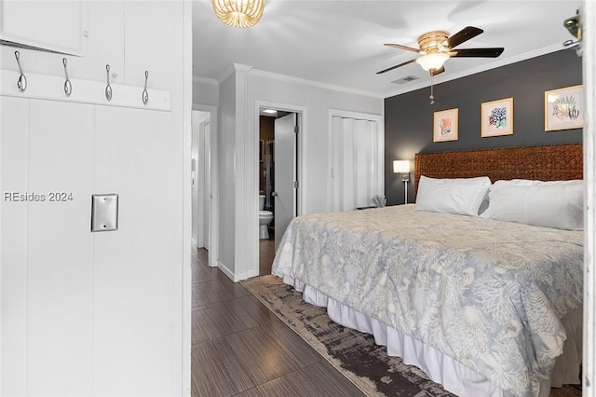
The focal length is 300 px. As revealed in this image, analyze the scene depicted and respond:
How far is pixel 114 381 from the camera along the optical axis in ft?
3.00

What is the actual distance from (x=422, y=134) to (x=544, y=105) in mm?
1442

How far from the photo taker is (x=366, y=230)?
238 centimetres

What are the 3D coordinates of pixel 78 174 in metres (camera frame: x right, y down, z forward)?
(-0.62, -0.07, 0.85)

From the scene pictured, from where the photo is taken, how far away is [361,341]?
227 cm

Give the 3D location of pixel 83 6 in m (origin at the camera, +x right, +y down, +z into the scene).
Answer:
(-0.59, -0.53, 0.83)

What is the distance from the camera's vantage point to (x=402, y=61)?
3514 mm

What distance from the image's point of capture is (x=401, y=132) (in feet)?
15.3

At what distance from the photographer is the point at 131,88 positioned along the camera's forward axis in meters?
0.92

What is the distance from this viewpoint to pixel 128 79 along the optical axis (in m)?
0.92

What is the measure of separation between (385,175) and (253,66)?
8.82 feet

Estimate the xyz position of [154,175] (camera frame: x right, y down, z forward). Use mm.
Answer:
(-454, -72, 955)

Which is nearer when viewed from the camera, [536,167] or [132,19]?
[132,19]

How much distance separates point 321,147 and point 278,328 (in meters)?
2.66

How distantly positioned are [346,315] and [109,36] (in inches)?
92.9

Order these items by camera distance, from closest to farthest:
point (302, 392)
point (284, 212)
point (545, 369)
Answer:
point (545, 369), point (302, 392), point (284, 212)

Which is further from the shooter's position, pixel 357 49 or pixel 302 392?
pixel 357 49

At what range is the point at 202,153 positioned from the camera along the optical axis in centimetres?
525

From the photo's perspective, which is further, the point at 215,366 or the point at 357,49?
the point at 357,49

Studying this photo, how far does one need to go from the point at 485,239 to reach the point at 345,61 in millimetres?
2482

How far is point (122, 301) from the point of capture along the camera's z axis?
0.92 metres

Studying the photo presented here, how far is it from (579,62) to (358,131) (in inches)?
101

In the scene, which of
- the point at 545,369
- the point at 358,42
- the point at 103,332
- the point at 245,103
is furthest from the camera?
the point at 245,103
